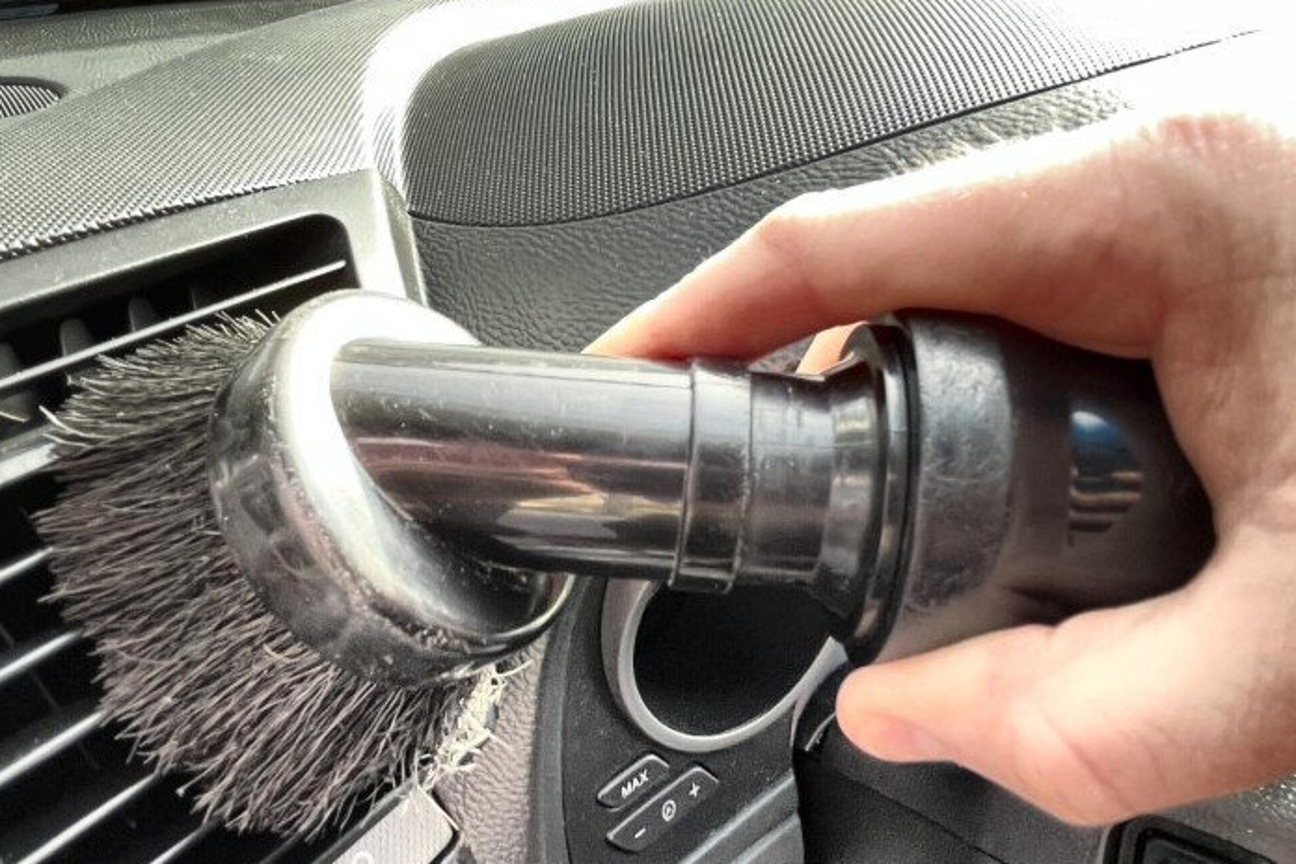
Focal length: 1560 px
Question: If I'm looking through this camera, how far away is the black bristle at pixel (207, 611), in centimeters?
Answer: 23.9cm.

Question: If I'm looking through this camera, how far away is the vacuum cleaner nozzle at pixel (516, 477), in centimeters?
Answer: 21.3cm.

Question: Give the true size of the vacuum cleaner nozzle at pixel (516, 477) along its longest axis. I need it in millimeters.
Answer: 156mm.

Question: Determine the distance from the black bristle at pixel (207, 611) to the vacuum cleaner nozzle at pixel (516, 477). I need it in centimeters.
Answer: 5.9cm.

